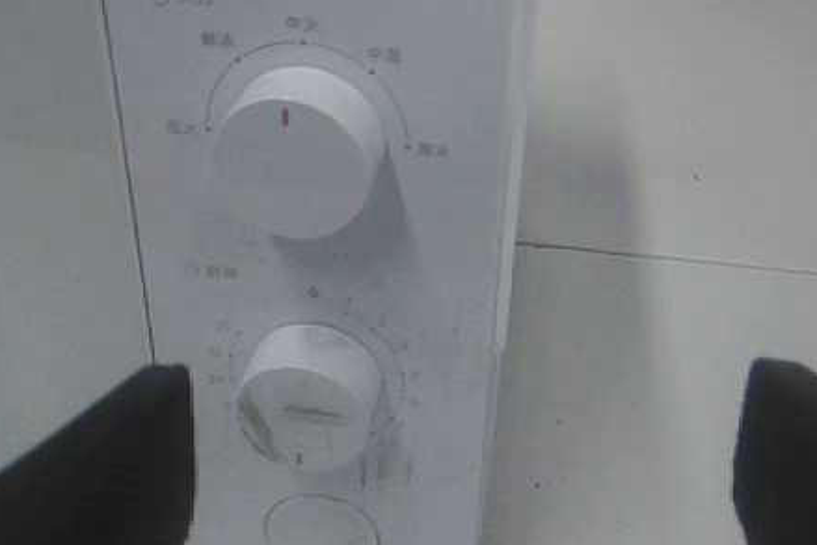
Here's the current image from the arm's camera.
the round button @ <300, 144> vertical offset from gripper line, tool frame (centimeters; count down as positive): -0.8
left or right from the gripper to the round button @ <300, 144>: left
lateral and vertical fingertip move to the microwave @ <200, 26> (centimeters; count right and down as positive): (-5.8, -3.1)
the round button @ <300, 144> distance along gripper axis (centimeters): 9.3
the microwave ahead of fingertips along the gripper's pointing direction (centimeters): 11.0
